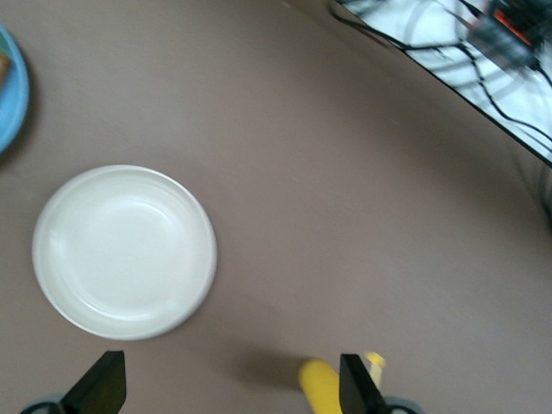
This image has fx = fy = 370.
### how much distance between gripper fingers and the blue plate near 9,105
16.4 inches.

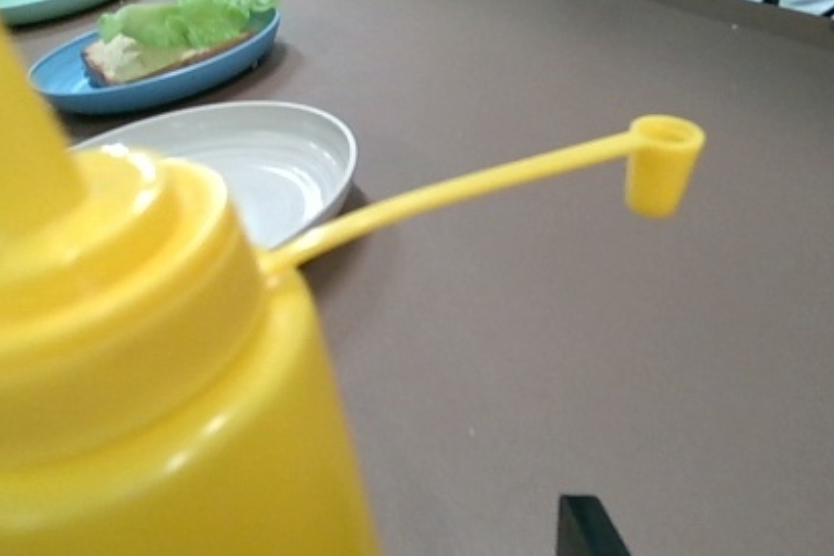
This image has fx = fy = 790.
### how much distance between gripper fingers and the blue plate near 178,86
16.7 inches.

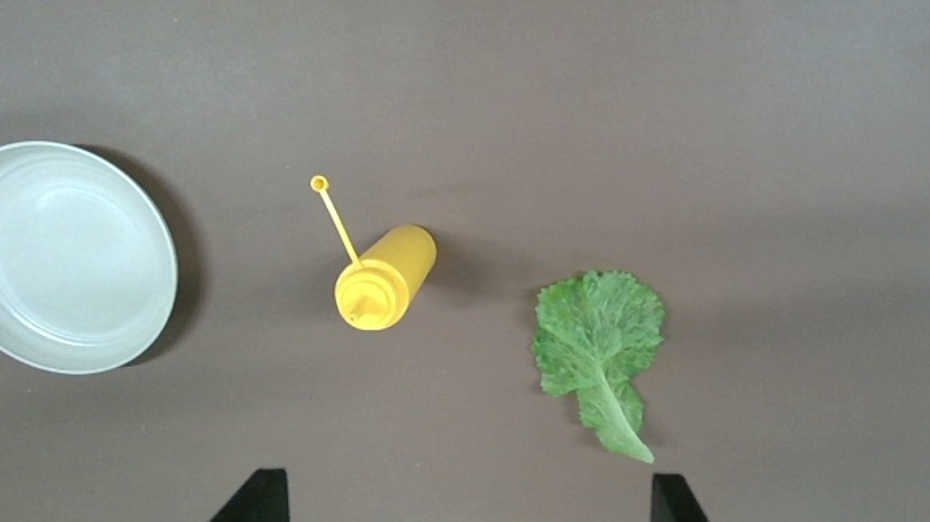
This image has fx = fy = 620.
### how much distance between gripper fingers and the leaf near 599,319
14.5 inches.

